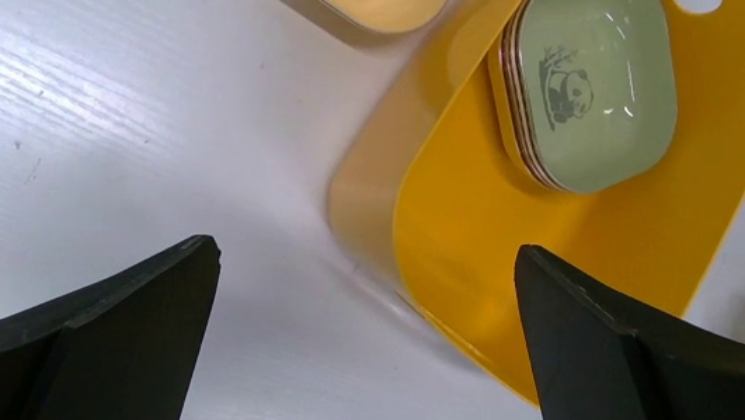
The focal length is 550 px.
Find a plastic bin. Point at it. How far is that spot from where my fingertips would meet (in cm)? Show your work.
Where the fingertips would meet: at (363, 252), depth ~ 14.9 cm
Plastic bin: at (431, 202), depth ~ 37.8 cm
Forward = object depth - fingertip depth = 37.8 - 14.9 = 22.9 cm
Right of the fingertips ~ 3.7 cm
Down from the fingertips ~ -0.8 cm
Distance = sqrt(forward**2 + right**2 + down**2) = sqrt(22.9**2 + 3.7**2 + (-0.8)**2) = 23.2 cm
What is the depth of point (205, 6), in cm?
30.4
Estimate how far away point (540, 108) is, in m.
0.39
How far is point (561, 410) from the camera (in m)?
0.11
